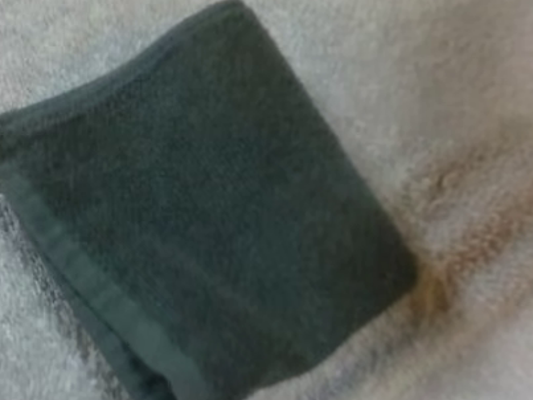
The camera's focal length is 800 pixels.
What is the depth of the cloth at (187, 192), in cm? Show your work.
True size ≈ 15.4 cm
Opposite edges: (114, 72), (298, 374)
Size in pixels = sqrt((298 - 114)^2 + (374 - 72)^2) = 354 px
Distance from the camera = focal length * true size / size in pixels = 800 * 15.4 / 354 = 34.8 cm
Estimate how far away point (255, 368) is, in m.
0.339
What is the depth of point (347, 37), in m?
0.408
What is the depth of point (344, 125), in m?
0.392
